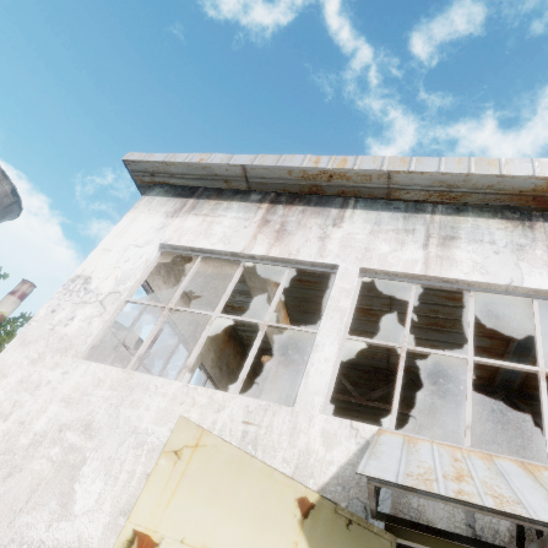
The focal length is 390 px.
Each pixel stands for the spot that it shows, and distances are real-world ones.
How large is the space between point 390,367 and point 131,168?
9620 mm

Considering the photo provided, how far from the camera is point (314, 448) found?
4839 mm

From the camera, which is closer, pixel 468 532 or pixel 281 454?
pixel 468 532

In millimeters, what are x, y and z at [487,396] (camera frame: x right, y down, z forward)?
(7062, 4043, 12236)

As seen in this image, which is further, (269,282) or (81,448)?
(269,282)

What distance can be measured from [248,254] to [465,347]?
23.5 feet

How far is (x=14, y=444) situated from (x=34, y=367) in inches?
48.2

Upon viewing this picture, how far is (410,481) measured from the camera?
3.00 meters

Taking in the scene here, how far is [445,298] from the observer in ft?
30.9

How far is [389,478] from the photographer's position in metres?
2.99

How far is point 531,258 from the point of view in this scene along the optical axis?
6.00 meters

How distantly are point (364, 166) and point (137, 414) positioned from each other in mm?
5769

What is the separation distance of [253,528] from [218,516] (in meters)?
0.33

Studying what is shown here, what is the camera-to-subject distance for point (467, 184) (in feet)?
22.8

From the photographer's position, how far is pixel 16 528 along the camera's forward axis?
16.6ft

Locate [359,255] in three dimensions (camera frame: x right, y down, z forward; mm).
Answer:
(1547, -334, 6834)

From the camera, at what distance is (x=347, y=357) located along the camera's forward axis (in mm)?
13141

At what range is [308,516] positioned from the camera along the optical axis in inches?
133

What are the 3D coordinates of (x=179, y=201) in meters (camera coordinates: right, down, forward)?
(-2.05, -1.62, 9.06)

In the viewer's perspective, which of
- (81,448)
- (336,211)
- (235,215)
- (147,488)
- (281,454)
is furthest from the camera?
(235,215)

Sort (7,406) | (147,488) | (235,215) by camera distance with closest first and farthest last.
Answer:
(147,488) → (7,406) → (235,215)

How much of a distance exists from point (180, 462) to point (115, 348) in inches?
269

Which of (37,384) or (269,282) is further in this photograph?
(269,282)
